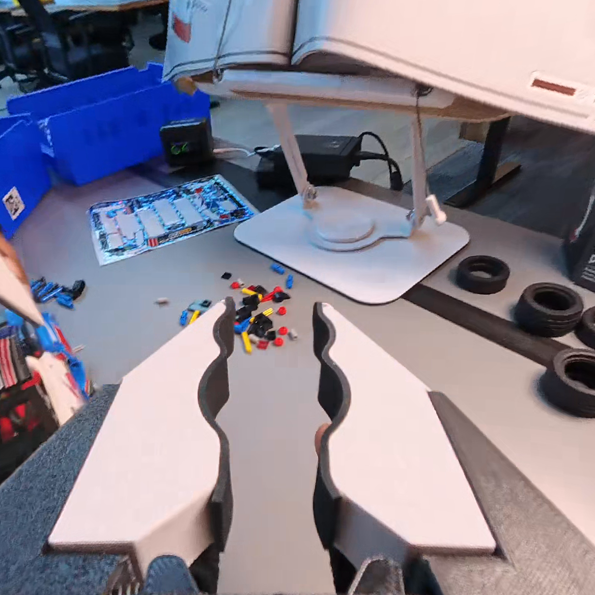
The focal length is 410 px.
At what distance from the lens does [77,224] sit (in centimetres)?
55.5

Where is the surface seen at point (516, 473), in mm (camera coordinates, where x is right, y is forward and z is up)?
(39, 73, -32)

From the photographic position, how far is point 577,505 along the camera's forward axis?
224mm

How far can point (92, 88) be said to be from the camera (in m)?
0.793

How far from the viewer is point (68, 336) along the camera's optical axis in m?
0.372

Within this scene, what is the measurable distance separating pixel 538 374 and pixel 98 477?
312 mm

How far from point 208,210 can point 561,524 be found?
0.532 m

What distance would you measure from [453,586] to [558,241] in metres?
0.456

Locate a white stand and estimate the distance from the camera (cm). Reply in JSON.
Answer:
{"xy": [355, 246], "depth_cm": 43.9}

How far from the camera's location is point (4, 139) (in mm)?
542

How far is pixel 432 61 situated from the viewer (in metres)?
0.279

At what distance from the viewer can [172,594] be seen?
5.1cm

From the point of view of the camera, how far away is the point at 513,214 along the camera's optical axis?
1.869 metres

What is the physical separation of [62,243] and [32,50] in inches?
178.06

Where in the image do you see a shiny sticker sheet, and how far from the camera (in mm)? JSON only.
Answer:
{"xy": [169, 220], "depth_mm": 540}

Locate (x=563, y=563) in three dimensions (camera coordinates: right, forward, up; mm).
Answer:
(39, 58, -40)
